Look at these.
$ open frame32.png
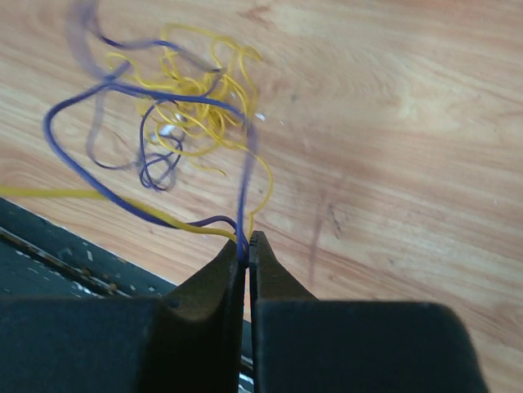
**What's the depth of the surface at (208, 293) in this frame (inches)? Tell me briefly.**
Close to 3.2 inches.

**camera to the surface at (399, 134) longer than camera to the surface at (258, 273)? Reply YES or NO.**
YES.

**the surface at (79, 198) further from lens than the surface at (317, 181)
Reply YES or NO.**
YES.

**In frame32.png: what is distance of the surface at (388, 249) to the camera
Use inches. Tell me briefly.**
Approximately 8.6 inches.

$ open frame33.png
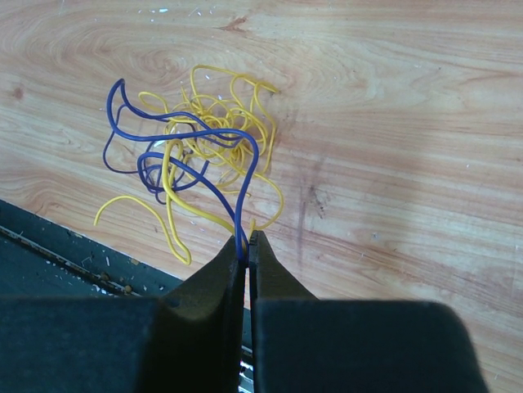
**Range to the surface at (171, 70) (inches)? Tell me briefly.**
11.5 inches or so.

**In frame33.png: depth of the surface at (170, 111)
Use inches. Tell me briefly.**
About 11.4 inches from the camera.

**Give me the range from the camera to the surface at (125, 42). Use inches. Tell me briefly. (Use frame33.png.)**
Maybe 12.4 inches.

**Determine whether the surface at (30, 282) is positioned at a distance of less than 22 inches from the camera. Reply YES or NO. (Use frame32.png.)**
YES.

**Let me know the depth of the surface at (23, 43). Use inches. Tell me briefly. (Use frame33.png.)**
Roughly 14.7 inches from the viewpoint.

